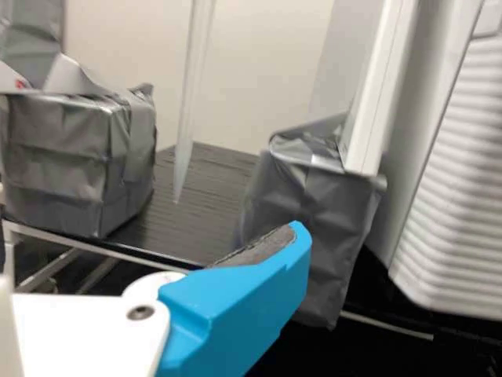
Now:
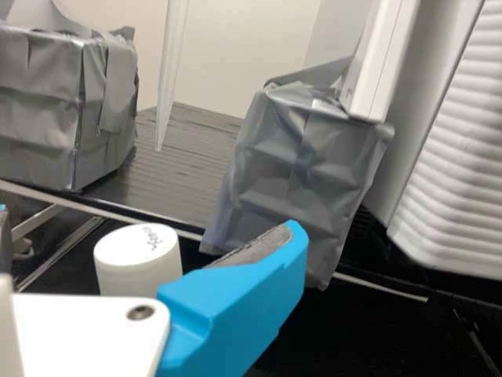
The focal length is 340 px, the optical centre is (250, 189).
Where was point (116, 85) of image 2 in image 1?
[137, 140]
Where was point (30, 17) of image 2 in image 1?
[61, 84]
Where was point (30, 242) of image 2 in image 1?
[54, 281]
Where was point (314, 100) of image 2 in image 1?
[313, 156]
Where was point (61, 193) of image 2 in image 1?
[88, 240]
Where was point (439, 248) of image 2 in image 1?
[434, 290]
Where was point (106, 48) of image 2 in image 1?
[129, 110]
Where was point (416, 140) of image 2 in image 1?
[410, 188]
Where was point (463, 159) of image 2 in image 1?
[450, 209]
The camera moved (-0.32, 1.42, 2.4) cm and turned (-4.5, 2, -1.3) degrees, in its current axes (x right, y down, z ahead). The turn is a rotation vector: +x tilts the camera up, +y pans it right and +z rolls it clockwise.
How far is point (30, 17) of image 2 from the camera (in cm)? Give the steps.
In image 1: (61, 84)
Lens distortion: small
With the camera's turn undone = (61, 84) rotated by (4.5, -2, 1.3) degrees = (42, 47)
Parallax in y = 47 − 17 = 30 px
Pixels from centre = 47 − 189 = -142 px
Depth = (focal length × move down − pixels from centre × move ahead) / parallax = (340 × 1.42 − (-142) × 2.4) / 30 = (482.8 − (-340.8)) / 30 = 823.6 / 30 = 27.5 cm
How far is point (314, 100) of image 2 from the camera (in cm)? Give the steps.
In image 1: (313, 156)
Lens distortion: small
With the camera's turn undone = (313, 156) rotated by (4.5, -2, 1.3) degrees = (302, 130)
Parallax in y = 130 − 100 = 30 px
Pixels from centre = 130 − 189 = -59 px
Depth = (focal length × move down − pixels from centre × move ahead) / parallax = (340 × 1.42 − (-59) × 2.4) / 30 = (482.8 − (-141.6)) / 30 = 624.4 / 30 = 20.8 cm
